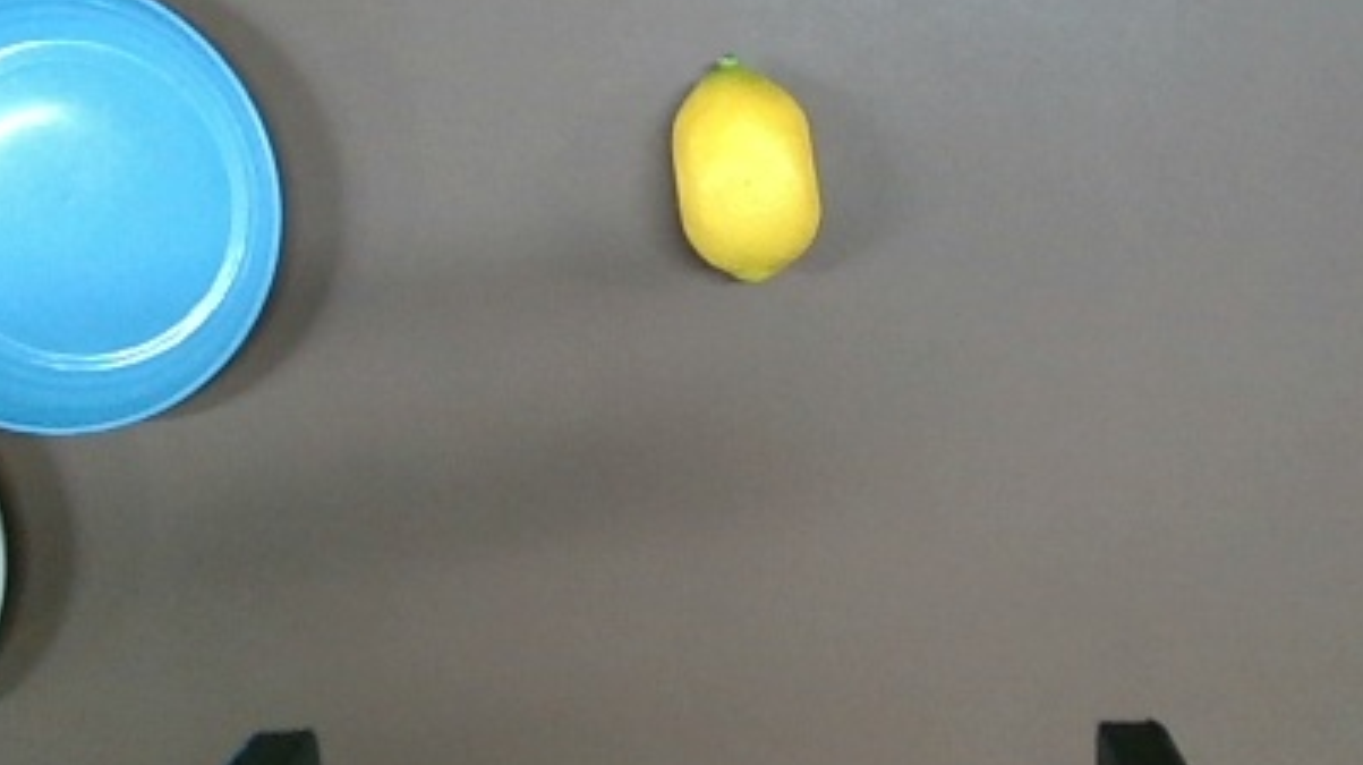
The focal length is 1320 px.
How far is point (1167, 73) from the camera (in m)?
0.575
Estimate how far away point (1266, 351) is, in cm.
59.5
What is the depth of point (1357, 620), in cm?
61.5
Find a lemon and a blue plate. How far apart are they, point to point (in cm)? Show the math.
Lemon: at (742, 147), depth ≈ 51.6 cm
Blue plate: at (39, 171), depth ≈ 55.7 cm
Offset in the image plane ≈ 30.2 cm
Depth offset = 55.7 - 51.6 = 4.1 cm
Total distance = sqrt(offset in the image plane^2 + depth offset^2) = sqrt(30.2^2 + 4.1^2) = 30.5 cm
